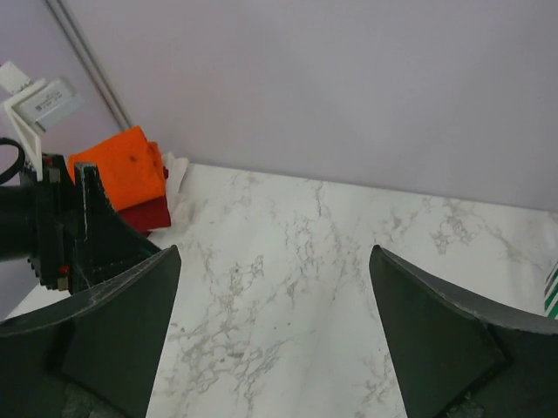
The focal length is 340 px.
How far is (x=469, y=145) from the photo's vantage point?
563 mm

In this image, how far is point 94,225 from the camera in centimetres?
24.3

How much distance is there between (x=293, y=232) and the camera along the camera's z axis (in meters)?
0.663

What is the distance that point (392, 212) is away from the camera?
2.136 ft

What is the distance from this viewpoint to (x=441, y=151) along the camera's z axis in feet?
1.939

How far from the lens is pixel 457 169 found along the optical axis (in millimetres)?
603

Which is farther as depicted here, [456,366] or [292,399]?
[292,399]

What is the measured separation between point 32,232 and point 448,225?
0.604 m

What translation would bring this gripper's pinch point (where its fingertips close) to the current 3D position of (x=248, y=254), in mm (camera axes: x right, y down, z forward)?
(-52, 64, 496)

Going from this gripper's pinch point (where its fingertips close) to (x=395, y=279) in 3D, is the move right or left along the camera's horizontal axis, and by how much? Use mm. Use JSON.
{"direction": "right", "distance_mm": 43}

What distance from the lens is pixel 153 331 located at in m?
0.119

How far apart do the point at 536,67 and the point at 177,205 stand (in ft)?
2.223

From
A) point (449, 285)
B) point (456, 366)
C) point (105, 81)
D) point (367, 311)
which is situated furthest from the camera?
point (105, 81)

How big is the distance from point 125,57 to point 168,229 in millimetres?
380

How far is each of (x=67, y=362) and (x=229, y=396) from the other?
46.6 centimetres

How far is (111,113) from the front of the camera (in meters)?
0.846

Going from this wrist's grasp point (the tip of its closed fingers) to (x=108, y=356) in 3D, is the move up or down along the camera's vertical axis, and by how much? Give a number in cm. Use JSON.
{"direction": "down", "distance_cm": 1.8}

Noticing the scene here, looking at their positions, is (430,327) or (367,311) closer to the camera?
(430,327)

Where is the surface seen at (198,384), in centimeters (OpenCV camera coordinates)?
(-11.6, 25.6, 49.5)

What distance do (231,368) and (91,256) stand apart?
1.106 ft

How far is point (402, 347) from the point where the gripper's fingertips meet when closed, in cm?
6.2

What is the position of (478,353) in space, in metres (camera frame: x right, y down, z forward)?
(0.042, 0.030, 0.070)

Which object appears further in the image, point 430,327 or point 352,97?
point 352,97

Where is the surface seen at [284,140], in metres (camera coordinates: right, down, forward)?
(0.015, -0.145, 0.714)

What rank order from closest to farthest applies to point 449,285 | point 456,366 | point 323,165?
point 456,366 → point 449,285 → point 323,165

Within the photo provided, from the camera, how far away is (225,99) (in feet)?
2.289

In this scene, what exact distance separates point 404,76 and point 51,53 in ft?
2.274
